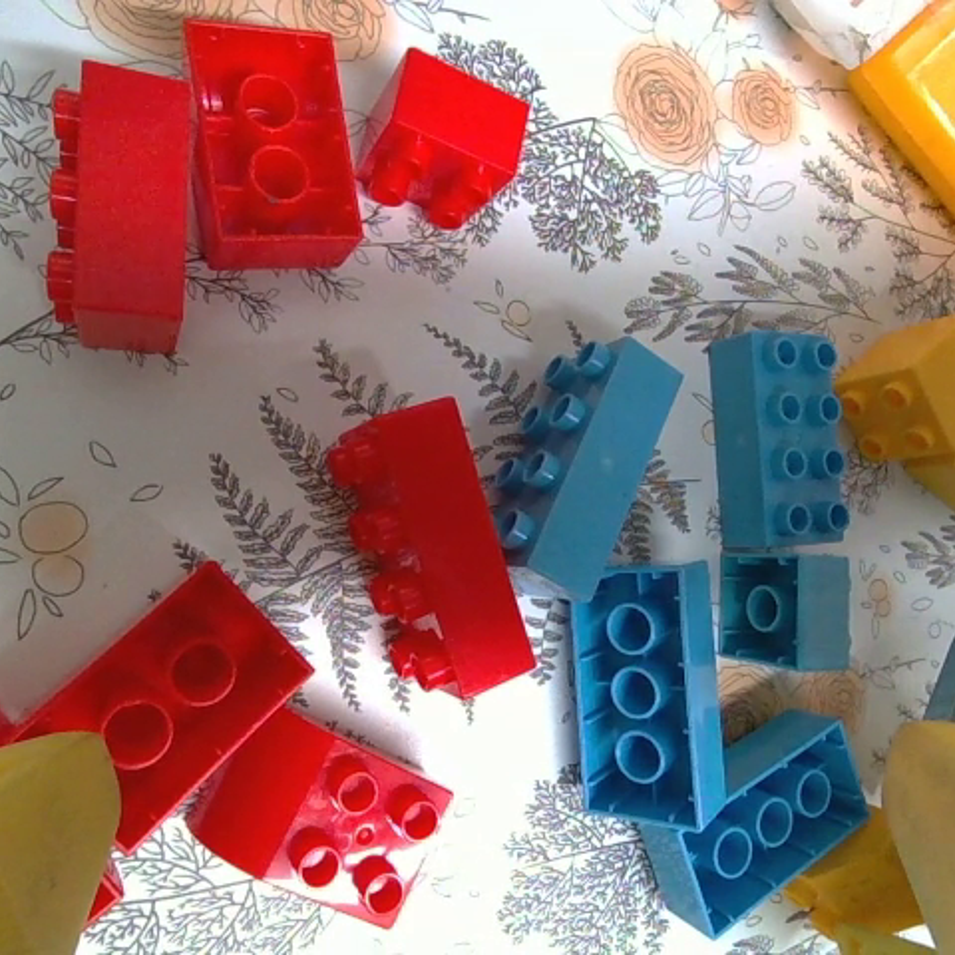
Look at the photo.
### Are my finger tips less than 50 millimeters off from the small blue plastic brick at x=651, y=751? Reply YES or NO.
NO

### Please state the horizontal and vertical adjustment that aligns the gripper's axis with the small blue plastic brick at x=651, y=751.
Shift 41 millimeters right and 77 millimeters down.

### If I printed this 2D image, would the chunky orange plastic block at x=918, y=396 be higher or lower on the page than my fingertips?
In the 2D image, the chunky orange plastic block at x=918, y=396 appears higher than the fingertips.

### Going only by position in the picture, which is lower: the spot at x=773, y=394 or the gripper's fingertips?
In the picture, the gripper's fingertips appear lower than the spot at x=773, y=394.

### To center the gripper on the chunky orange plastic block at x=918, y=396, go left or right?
Right.

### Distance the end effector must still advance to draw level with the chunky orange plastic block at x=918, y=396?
Something like 156 millimeters.

